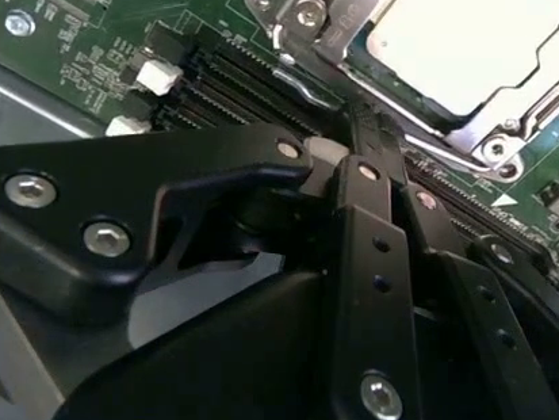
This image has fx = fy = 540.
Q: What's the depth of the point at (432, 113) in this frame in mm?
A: 154
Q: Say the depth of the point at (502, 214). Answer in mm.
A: 179
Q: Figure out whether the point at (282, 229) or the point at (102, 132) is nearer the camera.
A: point at (282, 229)
